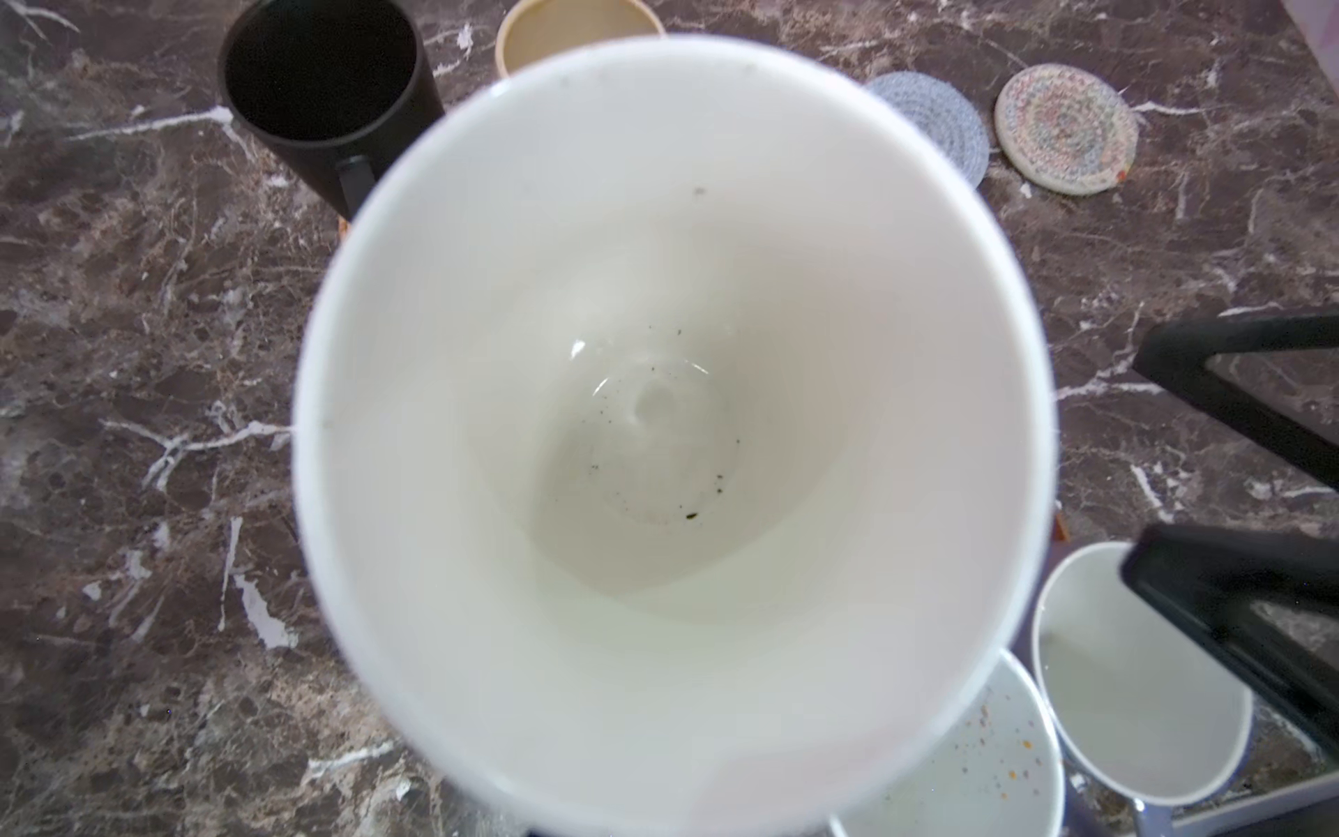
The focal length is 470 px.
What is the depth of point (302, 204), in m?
0.314
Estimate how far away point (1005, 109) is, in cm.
34.6
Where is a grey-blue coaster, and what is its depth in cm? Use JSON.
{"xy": [927, 100], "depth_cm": 34.6}
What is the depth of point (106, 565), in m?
0.257
